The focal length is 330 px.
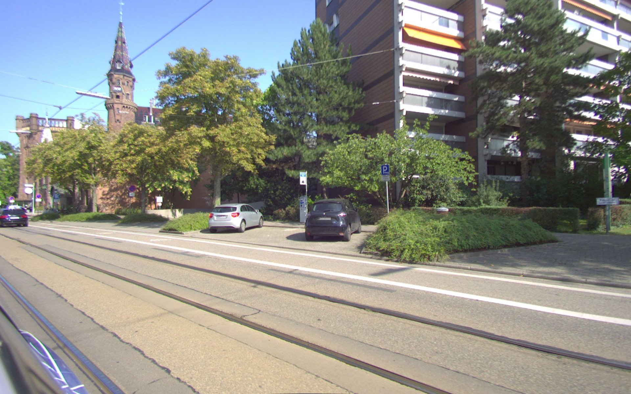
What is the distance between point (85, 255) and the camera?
400 inches

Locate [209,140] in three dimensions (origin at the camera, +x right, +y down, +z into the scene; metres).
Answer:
(-6.56, -3.48, 21.22)

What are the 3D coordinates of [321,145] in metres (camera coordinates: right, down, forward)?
(0.76, -3.53, 23.51)

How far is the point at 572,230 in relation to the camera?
12316mm

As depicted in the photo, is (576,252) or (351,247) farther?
(351,247)

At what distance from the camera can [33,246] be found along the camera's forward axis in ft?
41.8

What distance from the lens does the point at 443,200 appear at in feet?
61.8

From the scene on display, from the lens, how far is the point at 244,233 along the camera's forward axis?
16.7 meters

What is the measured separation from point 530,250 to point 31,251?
15.5 metres

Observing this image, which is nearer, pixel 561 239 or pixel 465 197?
pixel 561 239

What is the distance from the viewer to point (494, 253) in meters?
8.71

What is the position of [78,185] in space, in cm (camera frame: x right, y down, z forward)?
(-2915, -131, 4113)

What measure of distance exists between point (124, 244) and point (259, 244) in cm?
579

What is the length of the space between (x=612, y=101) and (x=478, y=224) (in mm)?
14272

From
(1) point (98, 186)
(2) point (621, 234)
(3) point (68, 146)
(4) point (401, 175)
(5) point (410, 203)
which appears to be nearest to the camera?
(2) point (621, 234)

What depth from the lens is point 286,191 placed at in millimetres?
23306

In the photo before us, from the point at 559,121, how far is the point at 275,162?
18.0 m

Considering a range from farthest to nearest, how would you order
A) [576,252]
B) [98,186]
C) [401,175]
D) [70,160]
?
[98,186] → [70,160] → [401,175] → [576,252]

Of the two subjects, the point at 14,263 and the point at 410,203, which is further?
the point at 410,203

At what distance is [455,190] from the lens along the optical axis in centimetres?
1868

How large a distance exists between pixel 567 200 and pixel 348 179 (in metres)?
11.6

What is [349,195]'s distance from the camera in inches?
937

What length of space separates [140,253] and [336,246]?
6362mm
